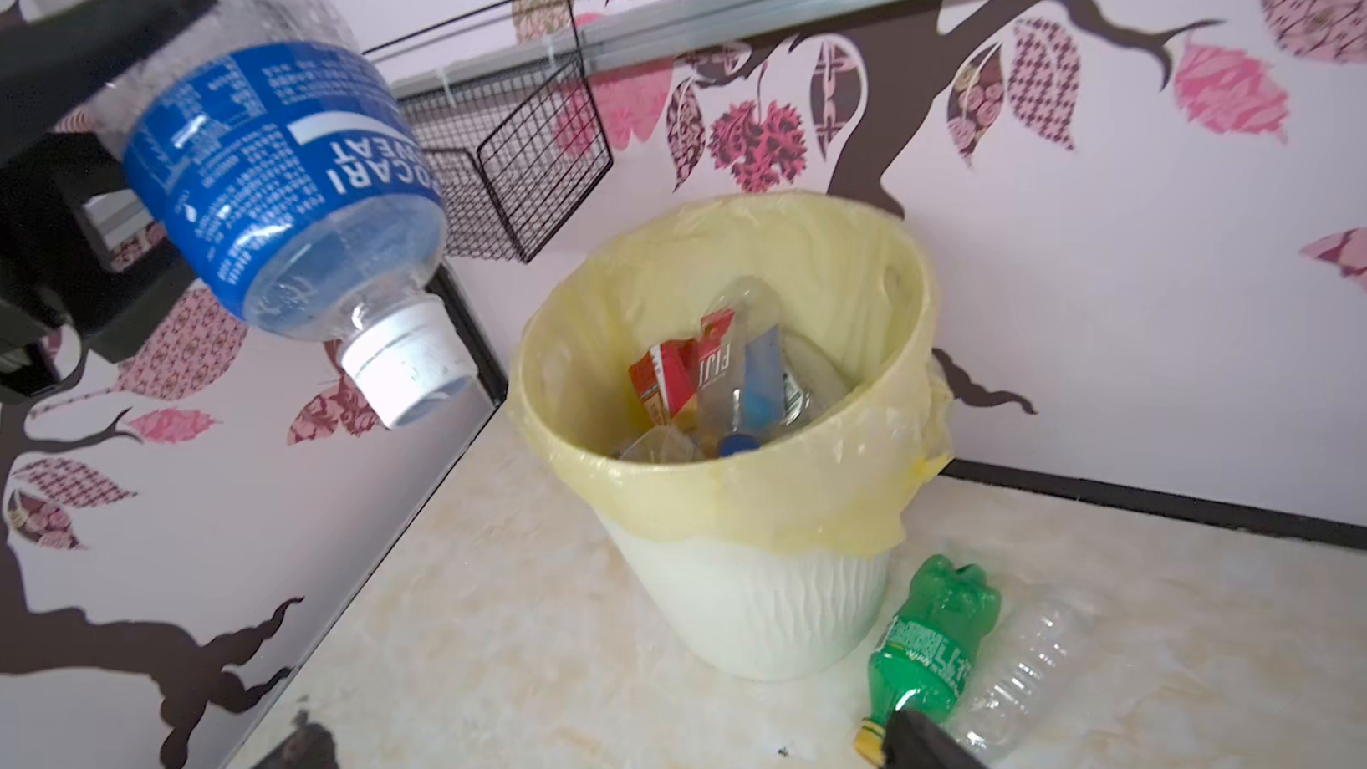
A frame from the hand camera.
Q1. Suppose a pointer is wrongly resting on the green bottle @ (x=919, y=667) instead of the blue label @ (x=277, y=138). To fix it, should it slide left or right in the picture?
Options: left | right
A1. left

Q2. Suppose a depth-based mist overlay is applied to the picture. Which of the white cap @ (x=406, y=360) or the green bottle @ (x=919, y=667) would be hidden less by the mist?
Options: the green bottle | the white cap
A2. the white cap

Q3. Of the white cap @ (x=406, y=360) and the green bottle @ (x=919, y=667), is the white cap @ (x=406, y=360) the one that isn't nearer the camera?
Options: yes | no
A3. no

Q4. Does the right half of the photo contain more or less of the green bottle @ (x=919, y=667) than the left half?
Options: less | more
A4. more

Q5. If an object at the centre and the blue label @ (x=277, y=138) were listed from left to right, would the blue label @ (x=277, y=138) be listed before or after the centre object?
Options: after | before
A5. before

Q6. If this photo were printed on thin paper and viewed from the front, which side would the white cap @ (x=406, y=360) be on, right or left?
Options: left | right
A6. left

